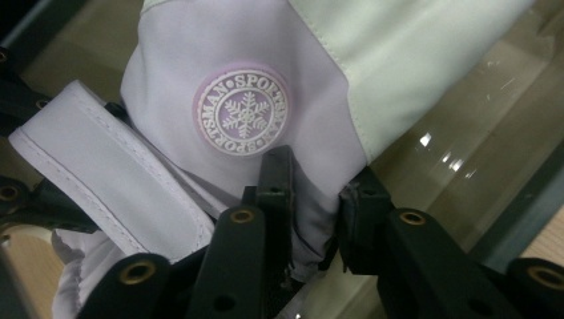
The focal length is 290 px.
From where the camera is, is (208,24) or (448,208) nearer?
(208,24)

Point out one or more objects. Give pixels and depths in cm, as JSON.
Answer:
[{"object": "snowflake badge", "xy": [245, 118], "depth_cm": 8.5}]

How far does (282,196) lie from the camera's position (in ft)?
0.235

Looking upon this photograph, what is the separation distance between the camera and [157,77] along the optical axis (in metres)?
0.083

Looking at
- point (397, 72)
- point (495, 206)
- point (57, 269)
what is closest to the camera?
point (397, 72)

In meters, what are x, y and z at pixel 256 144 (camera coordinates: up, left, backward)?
(0.004, 0.008, -0.087)

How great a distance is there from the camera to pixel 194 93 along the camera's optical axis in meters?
0.083

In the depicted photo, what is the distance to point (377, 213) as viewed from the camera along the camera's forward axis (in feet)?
0.247

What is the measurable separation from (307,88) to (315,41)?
1.3 cm

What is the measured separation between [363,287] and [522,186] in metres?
0.092

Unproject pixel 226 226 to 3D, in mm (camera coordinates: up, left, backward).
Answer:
(-15, 12, -64)

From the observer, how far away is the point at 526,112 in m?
0.149

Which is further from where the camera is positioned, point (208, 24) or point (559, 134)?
point (559, 134)

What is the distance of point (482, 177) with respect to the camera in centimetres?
14.6

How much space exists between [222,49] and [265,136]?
0.027 meters

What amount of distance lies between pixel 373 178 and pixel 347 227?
1.6 cm

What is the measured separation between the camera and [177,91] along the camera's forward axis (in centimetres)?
8.3

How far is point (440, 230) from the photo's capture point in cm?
6.5
